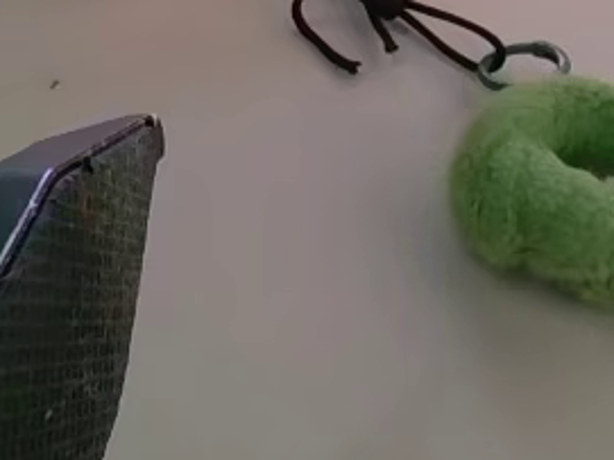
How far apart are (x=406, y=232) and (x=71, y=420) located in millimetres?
110

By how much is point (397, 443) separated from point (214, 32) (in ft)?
0.36

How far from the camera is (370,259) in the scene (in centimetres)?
17.4

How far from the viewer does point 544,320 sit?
0.559 ft

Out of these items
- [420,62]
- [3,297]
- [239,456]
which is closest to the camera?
[3,297]

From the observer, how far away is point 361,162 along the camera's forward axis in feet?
0.63

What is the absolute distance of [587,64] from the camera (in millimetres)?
229

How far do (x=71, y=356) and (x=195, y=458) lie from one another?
0.224ft

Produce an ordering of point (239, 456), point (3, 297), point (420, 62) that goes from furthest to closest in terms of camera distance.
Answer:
point (420, 62), point (239, 456), point (3, 297)

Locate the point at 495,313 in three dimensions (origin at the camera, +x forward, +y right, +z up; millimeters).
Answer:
(170, 36, -16)

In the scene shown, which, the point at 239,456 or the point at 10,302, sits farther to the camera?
the point at 239,456

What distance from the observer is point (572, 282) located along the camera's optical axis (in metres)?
0.17

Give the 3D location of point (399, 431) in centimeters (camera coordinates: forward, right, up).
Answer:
(15.0, 1.6, -3.2)

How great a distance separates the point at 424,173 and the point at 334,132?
22mm

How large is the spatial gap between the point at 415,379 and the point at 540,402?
0.073ft

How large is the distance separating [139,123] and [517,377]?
3.58 inches

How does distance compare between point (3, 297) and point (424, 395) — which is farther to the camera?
point (424, 395)

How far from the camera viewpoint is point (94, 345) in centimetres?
8.3

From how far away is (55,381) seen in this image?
7.5 cm

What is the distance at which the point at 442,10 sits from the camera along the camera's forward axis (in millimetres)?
230

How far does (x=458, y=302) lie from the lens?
0.17 metres

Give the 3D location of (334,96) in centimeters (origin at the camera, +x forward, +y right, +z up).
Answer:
(20.4, 0.7, 3.1)

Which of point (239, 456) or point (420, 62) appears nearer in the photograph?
point (239, 456)
